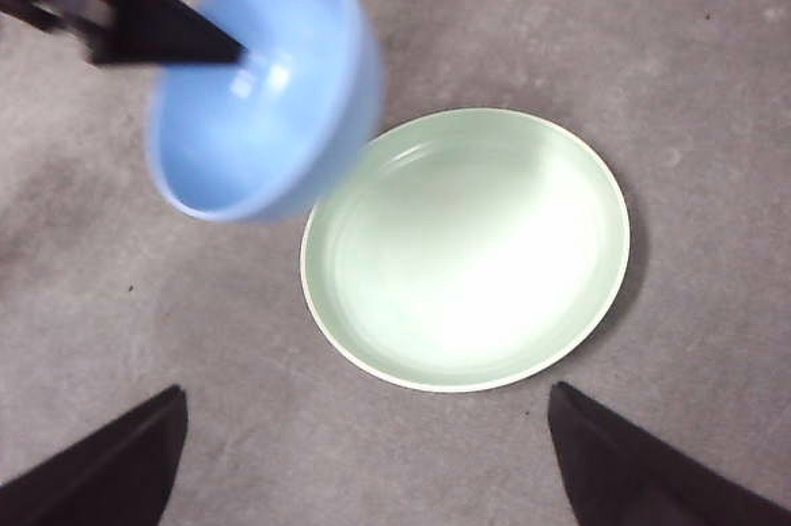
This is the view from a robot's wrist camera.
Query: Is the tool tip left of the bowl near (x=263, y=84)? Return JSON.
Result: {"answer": false}
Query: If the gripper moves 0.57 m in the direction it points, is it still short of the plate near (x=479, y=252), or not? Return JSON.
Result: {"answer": false}
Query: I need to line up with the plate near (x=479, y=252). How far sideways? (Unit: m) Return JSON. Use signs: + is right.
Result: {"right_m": 0.071}
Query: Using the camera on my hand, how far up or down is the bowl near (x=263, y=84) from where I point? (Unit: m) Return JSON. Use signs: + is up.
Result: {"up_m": 0.035}
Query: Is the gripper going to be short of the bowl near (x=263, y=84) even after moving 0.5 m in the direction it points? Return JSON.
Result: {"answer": false}
